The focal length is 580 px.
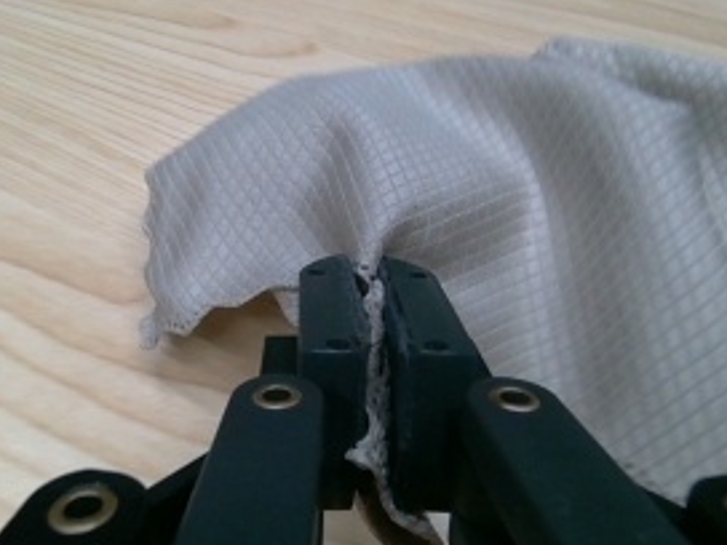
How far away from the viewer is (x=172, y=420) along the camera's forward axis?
12.6cm

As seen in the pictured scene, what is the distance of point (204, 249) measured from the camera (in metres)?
0.125

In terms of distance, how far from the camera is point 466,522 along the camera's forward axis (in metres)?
0.072

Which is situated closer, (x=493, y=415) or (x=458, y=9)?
(x=493, y=415)

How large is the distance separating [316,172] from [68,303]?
0.074 meters

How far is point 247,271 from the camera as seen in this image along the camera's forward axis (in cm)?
12.1

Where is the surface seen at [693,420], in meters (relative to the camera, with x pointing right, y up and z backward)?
(0.055, -0.025, -0.101)

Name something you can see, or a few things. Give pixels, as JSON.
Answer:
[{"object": "cloth", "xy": [575, 209]}]

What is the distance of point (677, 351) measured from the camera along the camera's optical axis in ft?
0.343

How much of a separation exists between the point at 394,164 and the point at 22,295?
0.101 m

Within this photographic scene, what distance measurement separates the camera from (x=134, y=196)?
161 mm

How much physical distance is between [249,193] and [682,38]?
0.516 feet

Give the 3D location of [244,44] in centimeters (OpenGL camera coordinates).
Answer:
(-4.1, 7.8, -19.8)

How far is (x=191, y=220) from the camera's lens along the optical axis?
13.0cm

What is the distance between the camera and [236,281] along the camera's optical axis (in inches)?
4.75

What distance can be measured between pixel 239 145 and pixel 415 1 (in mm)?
112

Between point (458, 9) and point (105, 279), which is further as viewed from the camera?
point (458, 9)

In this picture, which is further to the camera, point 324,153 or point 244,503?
point 324,153
